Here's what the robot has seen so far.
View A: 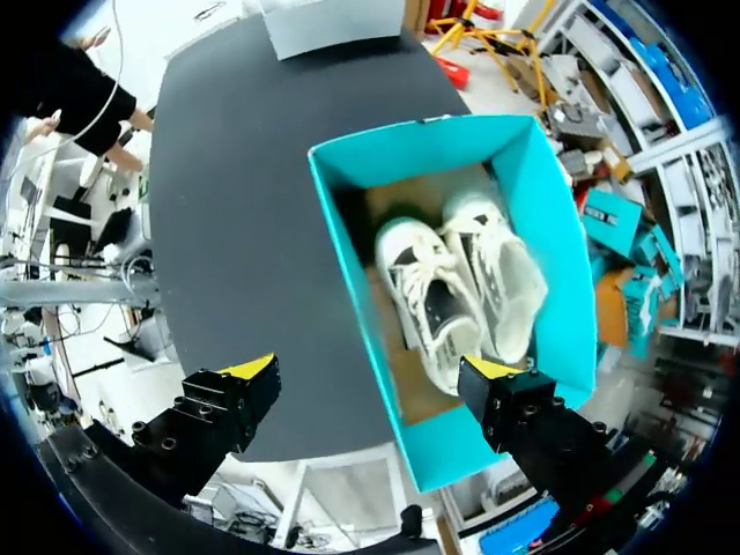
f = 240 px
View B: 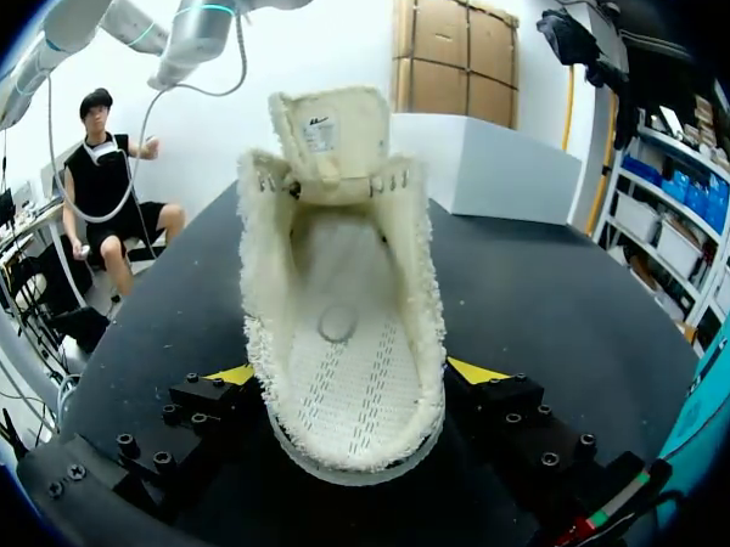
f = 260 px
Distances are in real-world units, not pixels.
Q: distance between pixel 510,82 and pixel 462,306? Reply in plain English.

The distance separating pixel 510,82 and pixel 462,306 is roughly 172.2 cm.

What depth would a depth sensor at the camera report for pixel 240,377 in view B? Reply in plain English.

Measured from the camera, pixel 240,377 in view B is 8.3 cm away.

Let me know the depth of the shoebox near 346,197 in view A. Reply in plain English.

The shoebox near 346,197 in view A appears at a camera distance of 34.7 cm.

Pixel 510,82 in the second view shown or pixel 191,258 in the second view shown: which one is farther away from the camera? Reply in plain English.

Ranking pixel 510,82 in the second view shown and pixel 191,258 in the second view shown by depth, the farther comes out as pixel 510,82 in the second view shown.

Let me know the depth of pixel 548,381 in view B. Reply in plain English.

The camera is separated from pixel 548,381 in view B by 12.2 cm.

